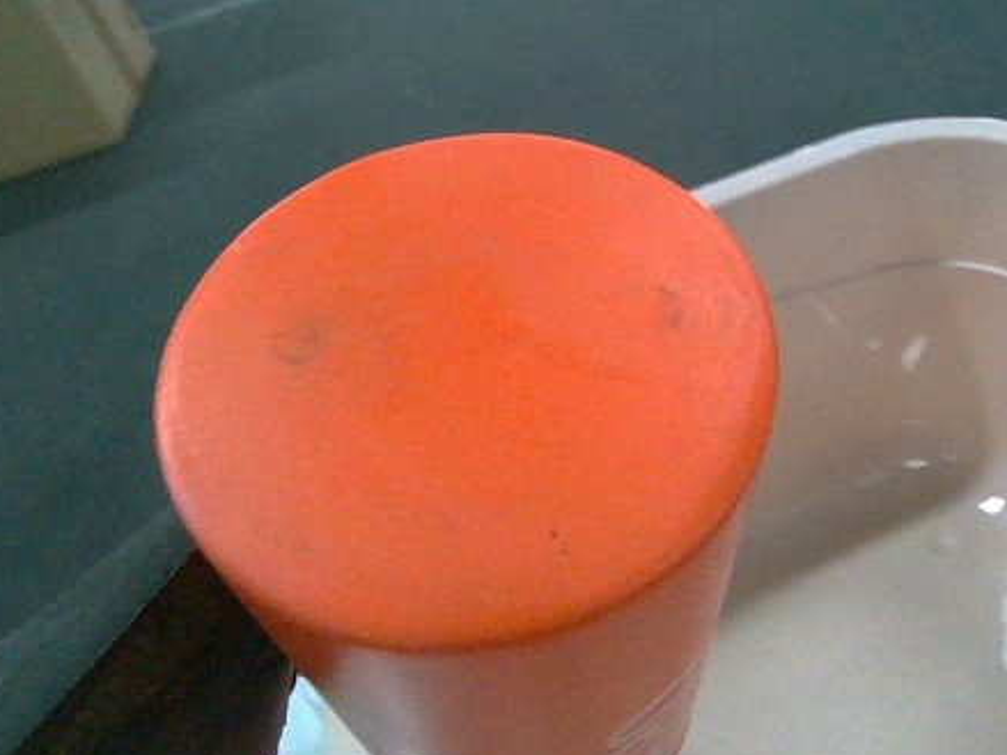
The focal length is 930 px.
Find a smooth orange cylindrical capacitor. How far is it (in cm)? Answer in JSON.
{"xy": [473, 423], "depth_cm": 6.3}
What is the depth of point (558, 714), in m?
0.070
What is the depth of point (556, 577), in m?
0.060
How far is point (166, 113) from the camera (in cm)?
89.3
